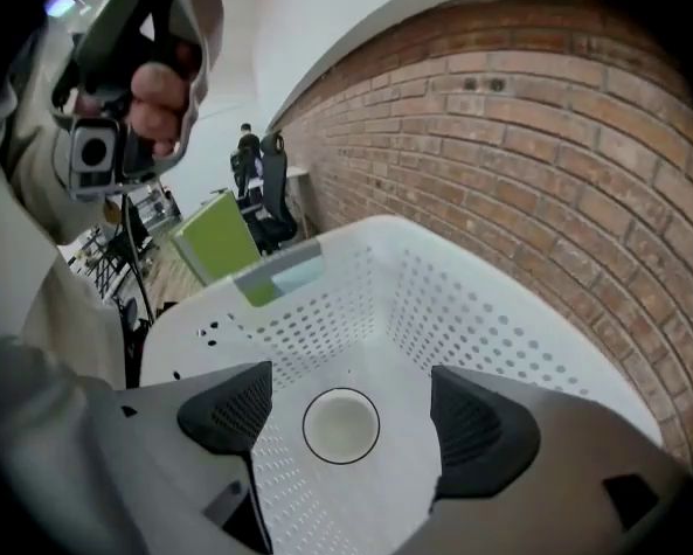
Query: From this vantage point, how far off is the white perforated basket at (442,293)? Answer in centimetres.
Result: about 15.5 centimetres
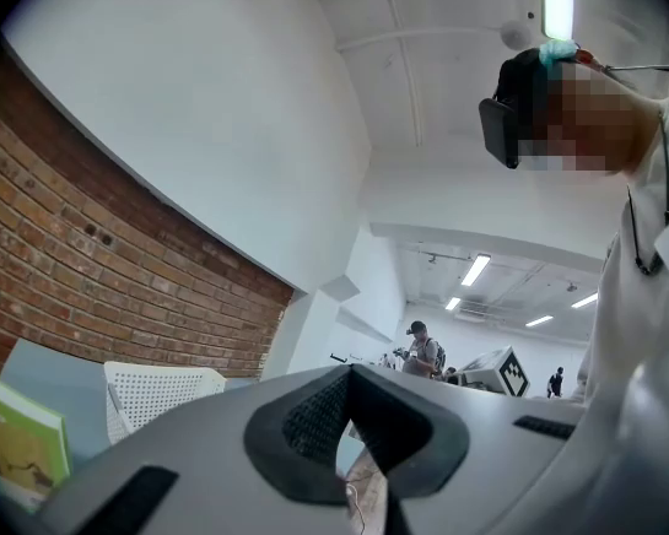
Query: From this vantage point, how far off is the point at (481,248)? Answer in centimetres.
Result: about 121.7 centimetres
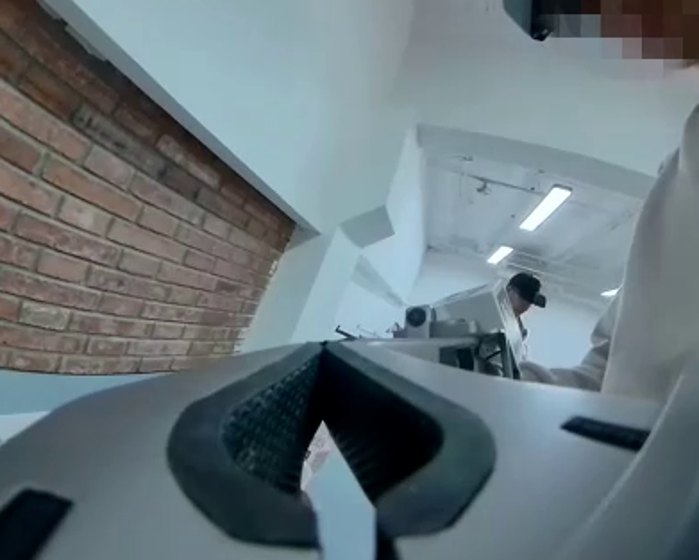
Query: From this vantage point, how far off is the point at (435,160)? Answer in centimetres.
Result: about 298.1 centimetres
